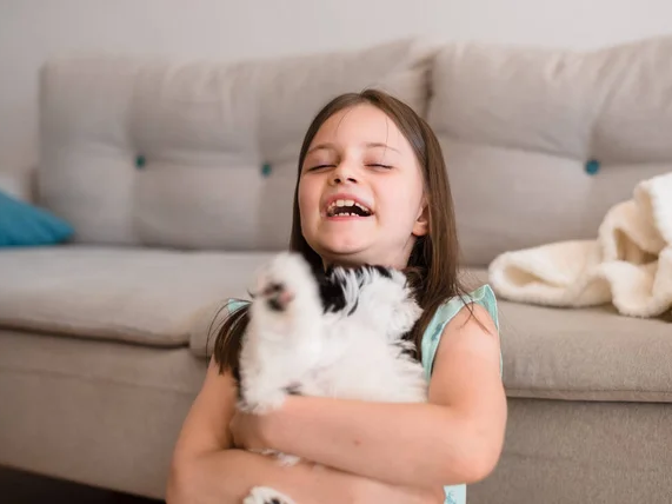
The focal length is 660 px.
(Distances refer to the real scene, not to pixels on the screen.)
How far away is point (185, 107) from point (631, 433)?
5.07 ft

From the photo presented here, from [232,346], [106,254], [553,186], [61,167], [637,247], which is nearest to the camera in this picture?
[232,346]

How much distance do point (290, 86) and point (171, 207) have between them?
51 cm

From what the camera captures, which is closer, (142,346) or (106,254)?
(142,346)

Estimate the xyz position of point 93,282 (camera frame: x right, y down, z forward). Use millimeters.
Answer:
(-497, 62, 1356)

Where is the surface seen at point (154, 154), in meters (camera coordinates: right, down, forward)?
(-0.56, -0.30, 2.04)

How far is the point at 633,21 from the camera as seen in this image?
1771 millimetres

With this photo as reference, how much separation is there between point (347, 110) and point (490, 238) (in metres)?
0.73

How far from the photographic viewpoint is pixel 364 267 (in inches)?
29.2

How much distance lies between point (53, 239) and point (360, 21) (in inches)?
46.6

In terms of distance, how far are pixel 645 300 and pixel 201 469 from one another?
0.72m

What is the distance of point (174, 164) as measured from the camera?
2.00 meters

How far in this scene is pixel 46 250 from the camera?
1.94 metres

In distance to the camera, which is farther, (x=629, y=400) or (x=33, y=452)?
(x=33, y=452)

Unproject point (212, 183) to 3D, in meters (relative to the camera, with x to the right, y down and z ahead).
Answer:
(-0.36, -0.20, 1.92)

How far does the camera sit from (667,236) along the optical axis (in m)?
1.07

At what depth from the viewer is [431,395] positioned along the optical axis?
0.71m

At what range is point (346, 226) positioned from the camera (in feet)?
2.63

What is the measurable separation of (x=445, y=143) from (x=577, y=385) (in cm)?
84

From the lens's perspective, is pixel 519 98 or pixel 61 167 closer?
pixel 519 98

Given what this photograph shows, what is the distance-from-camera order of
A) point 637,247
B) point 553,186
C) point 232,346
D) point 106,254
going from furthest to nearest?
point 106,254 → point 553,186 → point 637,247 → point 232,346

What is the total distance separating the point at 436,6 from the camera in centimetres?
197

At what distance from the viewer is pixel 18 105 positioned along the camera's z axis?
107 inches
